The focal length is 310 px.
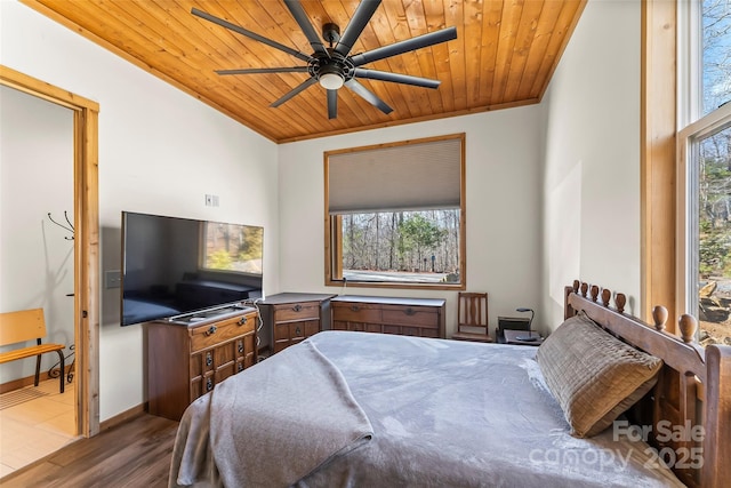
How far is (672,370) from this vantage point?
1.01 metres

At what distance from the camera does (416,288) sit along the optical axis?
12.2ft

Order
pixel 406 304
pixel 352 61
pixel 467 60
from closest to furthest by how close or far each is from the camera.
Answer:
pixel 352 61 < pixel 467 60 < pixel 406 304

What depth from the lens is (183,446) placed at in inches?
52.7

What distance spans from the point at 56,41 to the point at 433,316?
366cm

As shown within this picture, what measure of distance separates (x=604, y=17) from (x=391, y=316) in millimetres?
2808

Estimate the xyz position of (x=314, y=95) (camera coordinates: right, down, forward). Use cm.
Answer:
(-51, -150, 314)

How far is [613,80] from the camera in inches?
62.1

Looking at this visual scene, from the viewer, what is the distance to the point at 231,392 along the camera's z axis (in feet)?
4.67

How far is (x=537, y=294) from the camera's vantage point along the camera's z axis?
3.31 m

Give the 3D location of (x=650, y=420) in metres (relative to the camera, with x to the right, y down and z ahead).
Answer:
(1.03, 0.63, 1.12)

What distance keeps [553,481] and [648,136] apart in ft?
4.42

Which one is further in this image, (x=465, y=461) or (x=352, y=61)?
(x=352, y=61)

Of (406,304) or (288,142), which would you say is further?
(288,142)

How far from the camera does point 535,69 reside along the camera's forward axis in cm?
273

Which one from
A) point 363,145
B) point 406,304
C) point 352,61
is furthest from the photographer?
point 363,145

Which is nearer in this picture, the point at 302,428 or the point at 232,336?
the point at 302,428

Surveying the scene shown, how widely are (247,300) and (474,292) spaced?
8.12ft

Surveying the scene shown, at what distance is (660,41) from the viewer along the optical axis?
49.8 inches

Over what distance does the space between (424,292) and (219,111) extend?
3.06m

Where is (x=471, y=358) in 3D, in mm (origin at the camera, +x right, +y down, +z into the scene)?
(631, 683, 1858)

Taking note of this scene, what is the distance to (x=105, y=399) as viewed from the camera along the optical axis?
91.6 inches

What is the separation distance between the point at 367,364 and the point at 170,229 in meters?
1.92
